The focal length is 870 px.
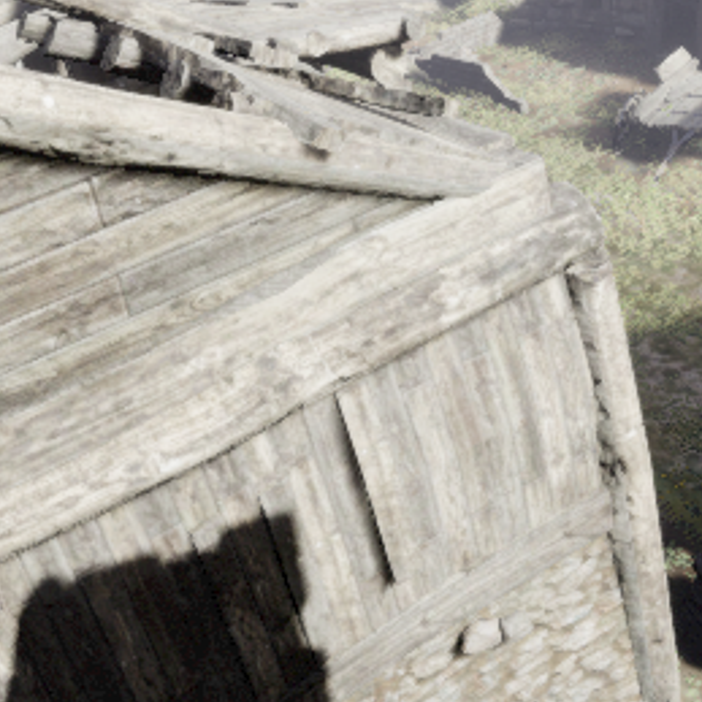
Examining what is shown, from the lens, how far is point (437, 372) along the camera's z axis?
6106mm

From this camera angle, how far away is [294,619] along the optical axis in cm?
628

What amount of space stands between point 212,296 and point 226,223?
469mm

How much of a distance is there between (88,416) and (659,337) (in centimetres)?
1026

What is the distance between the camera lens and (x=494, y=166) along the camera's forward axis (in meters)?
5.83

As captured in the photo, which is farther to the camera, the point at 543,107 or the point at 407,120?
the point at 543,107

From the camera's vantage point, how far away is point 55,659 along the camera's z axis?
535 cm

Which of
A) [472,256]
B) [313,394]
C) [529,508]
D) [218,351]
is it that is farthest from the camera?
[529,508]

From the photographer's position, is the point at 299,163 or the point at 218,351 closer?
the point at 299,163

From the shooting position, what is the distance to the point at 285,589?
6122mm

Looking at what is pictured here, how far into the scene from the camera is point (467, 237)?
19.0ft

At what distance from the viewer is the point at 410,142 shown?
5.42m

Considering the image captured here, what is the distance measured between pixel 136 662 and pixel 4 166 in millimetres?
3388

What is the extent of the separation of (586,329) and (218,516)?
2.96m

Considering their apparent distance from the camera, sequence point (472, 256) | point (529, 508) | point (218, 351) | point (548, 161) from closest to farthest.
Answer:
point (218, 351) < point (472, 256) < point (529, 508) < point (548, 161)

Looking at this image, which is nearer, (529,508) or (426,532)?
(426,532)

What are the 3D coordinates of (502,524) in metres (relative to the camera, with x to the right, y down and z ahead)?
(1.05, 1.23, 7.06)

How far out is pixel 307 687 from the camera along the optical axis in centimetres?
654

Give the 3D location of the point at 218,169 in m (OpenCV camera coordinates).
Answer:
(-0.70, -0.97, 4.47)

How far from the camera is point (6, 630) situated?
487 cm

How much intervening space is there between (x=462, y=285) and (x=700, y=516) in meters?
6.37

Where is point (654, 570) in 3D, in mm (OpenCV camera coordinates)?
(2382, 1717, 8127)

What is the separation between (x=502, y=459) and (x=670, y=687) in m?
3.57
